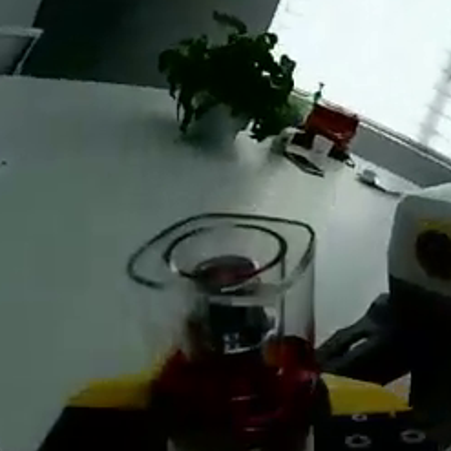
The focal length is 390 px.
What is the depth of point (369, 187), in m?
1.265
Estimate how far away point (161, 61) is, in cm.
94.7
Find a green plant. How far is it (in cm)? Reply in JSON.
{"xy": [238, 73], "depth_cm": 89.5}
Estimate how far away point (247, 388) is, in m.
0.091
